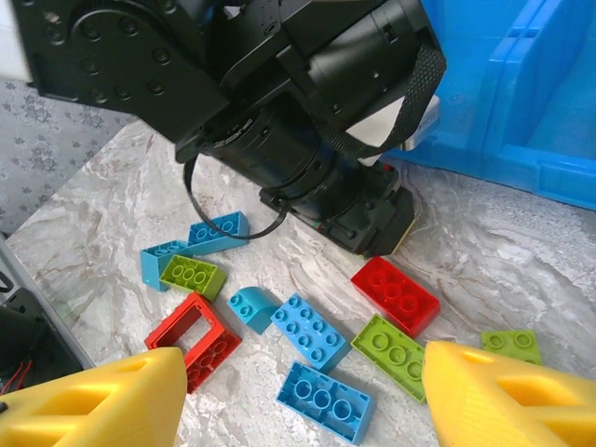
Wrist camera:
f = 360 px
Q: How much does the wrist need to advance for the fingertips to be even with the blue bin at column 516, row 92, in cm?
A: 20.0 cm
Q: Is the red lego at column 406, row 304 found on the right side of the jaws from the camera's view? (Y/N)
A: Y
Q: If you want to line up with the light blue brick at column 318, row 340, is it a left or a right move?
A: Right
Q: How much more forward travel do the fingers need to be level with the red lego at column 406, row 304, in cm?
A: 15.2 cm
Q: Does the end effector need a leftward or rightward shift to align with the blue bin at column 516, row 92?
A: Right
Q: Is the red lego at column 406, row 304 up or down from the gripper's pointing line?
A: Down
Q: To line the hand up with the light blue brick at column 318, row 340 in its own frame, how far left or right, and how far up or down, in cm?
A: 1.4 cm to the right, then 13.1 cm down
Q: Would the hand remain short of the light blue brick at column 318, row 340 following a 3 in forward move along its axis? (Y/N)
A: Y
